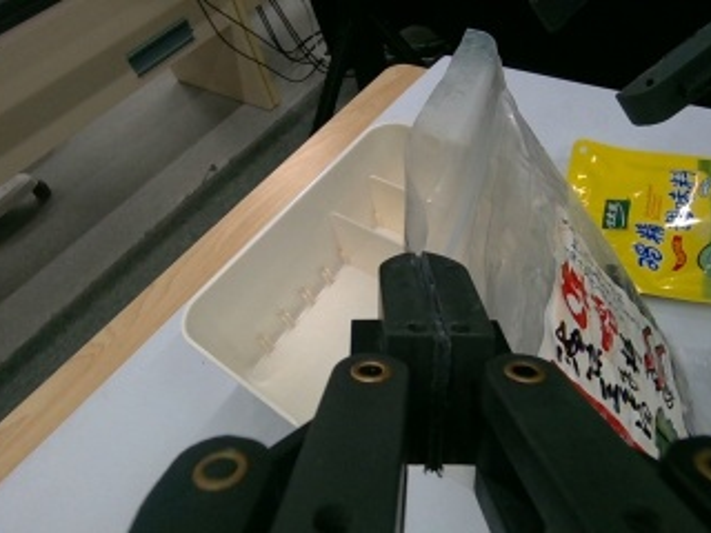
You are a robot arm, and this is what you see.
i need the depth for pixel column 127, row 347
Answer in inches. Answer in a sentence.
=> Looking through the camera, pixel column 127, row 347 is about 17.6 inches away.
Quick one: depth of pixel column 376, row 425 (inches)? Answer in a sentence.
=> From where the picture was taken, pixel column 376, row 425 is about 2.4 inches away.
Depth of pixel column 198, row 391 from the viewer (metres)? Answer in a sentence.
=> Along the camera's viewing axis, pixel column 198, row 391 is 0.381 metres out.
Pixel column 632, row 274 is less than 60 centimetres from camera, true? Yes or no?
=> yes
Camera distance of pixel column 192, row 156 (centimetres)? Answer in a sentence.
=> In camera coordinates, pixel column 192, row 156 has a depth of 164.7 centimetres.
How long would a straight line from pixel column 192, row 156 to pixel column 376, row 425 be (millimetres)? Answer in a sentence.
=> Going straight from pixel column 192, row 156 to pixel column 376, row 425 covers 1725 millimetres.
